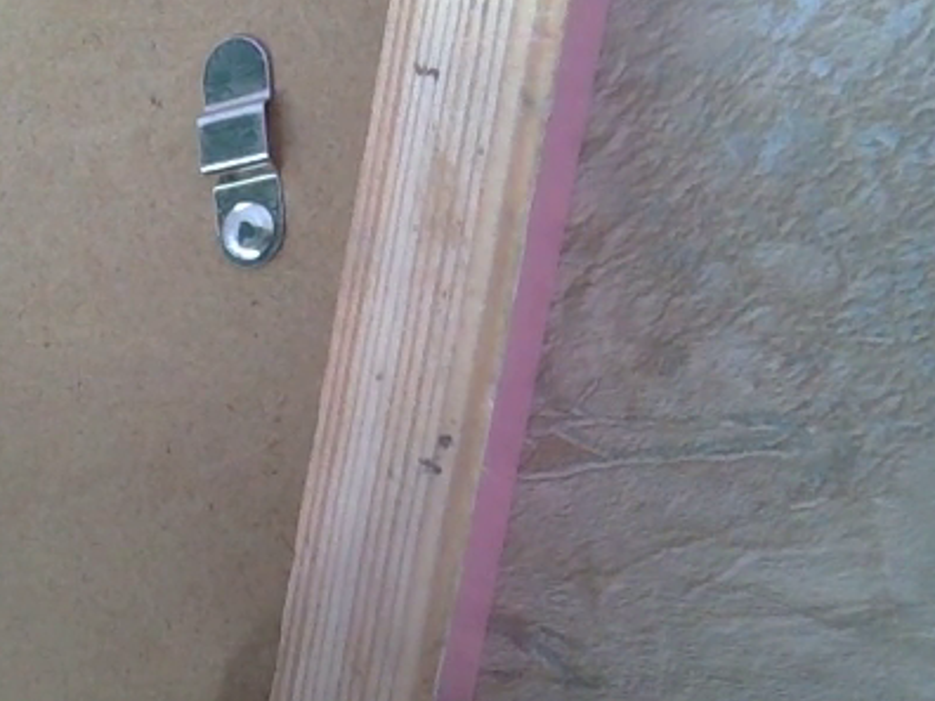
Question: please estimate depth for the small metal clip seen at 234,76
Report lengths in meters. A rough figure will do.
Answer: It's about 0.10 m away.

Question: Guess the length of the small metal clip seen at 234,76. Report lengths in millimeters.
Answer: Estimated 25 mm.

